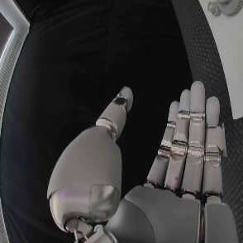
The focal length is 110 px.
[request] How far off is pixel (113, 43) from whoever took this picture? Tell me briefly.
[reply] Depth: 69.5 cm.
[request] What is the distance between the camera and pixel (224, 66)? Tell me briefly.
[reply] 12.5 cm or so.
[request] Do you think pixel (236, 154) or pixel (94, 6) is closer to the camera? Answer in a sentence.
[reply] That's pixel (236, 154).
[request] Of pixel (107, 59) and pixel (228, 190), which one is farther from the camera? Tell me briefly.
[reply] Pixel (107, 59), by depth.
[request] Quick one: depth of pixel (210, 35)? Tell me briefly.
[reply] Looks like 15.1 cm.
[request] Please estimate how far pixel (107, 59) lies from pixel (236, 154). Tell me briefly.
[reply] Looks like 71.7 cm.
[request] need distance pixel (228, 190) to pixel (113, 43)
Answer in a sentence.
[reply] The distance is about 81.4 cm.
